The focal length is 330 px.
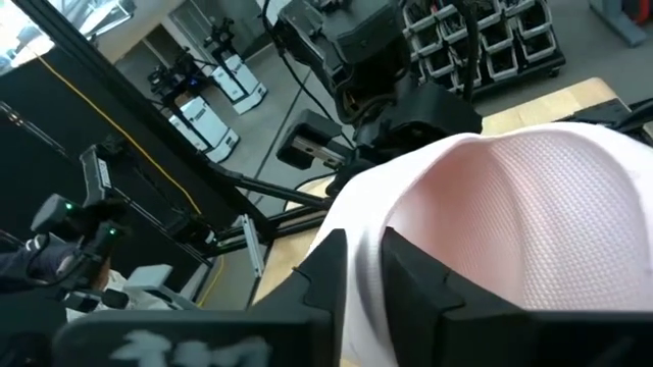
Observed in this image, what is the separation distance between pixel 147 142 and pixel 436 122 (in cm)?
271.7

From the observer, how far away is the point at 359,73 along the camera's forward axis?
0.290 metres

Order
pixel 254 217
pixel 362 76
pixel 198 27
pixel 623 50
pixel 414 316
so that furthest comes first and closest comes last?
1. pixel 198 27
2. pixel 623 50
3. pixel 254 217
4. pixel 362 76
5. pixel 414 316

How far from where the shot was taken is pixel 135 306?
4.724 ft

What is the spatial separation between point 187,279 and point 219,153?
2.318 m

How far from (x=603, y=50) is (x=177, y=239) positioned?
2.529 metres

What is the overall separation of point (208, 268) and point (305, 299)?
8.127ft

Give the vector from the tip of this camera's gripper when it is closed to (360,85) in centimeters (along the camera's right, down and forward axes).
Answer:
(1.9, -10.8, 18.8)

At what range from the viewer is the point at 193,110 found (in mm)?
4189

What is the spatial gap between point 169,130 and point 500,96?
2204 millimetres

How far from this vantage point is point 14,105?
1949 mm

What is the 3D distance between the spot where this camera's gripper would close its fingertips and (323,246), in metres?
0.023

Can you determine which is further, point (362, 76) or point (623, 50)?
point (623, 50)

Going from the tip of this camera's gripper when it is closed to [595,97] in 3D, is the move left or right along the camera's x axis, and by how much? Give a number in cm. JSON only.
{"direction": "right", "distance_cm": 49.8}

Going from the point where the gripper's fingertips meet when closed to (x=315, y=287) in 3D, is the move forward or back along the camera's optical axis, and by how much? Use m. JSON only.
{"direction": "back", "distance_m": 0.044}

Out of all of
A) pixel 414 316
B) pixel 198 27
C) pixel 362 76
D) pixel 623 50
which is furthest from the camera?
pixel 198 27

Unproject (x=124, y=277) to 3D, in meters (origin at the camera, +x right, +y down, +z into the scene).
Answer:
(-0.982, 0.451, 1.584)

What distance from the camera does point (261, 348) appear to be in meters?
0.036

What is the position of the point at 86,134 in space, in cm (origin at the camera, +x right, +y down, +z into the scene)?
(-163.2, -34.3, 220.6)

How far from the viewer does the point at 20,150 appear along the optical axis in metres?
1.902

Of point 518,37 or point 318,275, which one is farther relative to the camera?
point 518,37

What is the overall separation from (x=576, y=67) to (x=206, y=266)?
2744 millimetres

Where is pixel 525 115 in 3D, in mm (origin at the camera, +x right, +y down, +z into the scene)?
(420, -146, 693)

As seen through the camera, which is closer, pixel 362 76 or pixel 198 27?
pixel 362 76

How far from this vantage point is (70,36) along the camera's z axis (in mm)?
553

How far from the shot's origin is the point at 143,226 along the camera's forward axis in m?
2.160

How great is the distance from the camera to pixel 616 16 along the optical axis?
2.065 m
